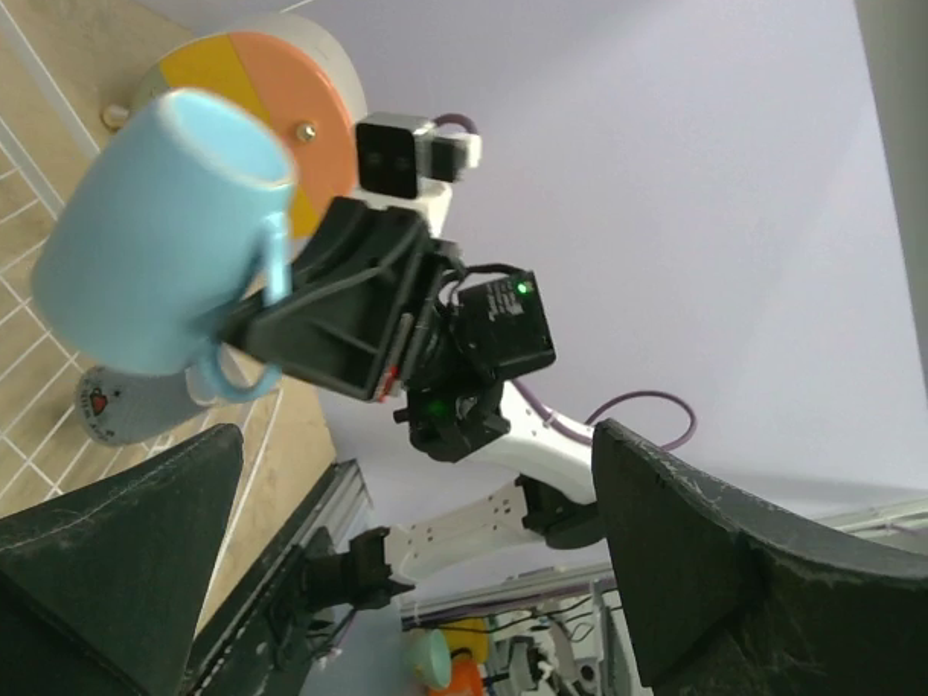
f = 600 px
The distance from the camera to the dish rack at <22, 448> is 41 cm.
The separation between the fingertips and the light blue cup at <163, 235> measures 14 cm.
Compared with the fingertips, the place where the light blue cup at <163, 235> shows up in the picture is higher.
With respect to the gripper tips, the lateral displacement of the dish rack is 29 cm to the left.
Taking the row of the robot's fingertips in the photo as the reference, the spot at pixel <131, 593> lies below it.
